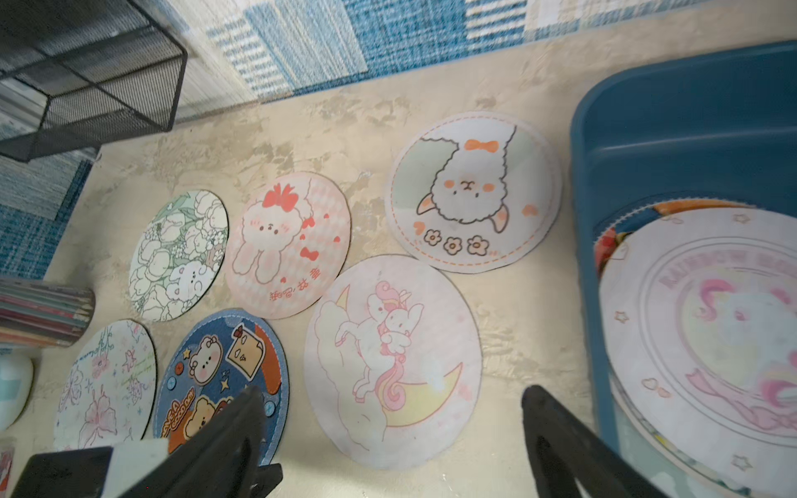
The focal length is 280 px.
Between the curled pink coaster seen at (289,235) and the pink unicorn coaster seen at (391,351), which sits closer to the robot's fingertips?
the pink unicorn coaster
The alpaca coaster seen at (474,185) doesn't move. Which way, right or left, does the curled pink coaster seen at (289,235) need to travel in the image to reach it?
right
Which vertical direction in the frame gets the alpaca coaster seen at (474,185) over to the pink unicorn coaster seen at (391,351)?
down
